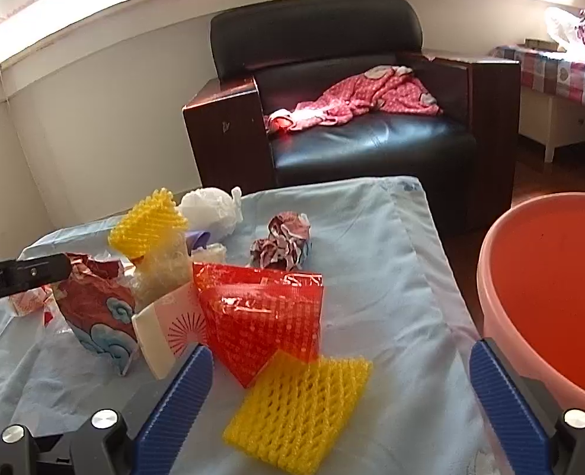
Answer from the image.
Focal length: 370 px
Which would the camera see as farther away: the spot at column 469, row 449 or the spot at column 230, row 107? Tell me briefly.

I'd go with the spot at column 230, row 107.

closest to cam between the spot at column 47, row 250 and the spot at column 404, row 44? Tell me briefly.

The spot at column 47, row 250 is the nearer one.

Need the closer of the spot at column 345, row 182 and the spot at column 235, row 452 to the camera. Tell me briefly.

The nearer one is the spot at column 235, row 452.

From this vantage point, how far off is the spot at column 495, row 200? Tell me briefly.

It's 97.3 cm away.

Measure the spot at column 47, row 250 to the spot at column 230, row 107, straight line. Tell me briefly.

Close to 50.2 cm.

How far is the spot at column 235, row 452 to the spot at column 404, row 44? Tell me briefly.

139.5 cm

